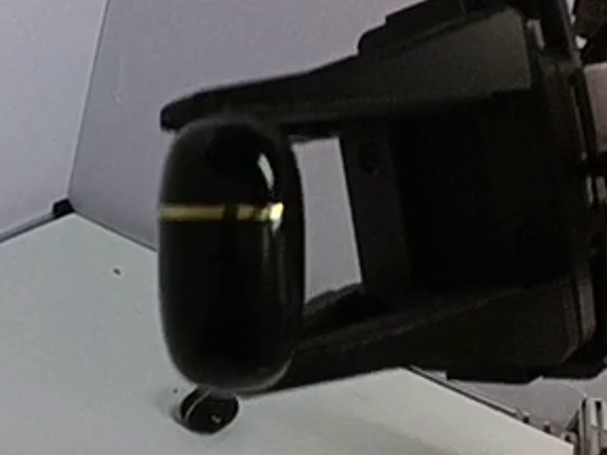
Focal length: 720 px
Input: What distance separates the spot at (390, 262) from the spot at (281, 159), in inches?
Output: It comes to 3.7 inches.
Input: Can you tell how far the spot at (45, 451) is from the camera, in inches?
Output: Maybe 20.9 inches.
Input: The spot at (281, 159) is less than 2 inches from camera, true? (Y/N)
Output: N.
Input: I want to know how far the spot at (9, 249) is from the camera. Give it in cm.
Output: Looks like 79.3 centimetres.
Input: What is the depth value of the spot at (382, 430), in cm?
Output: 70.5 centimetres.
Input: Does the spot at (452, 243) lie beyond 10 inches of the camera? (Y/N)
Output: N.
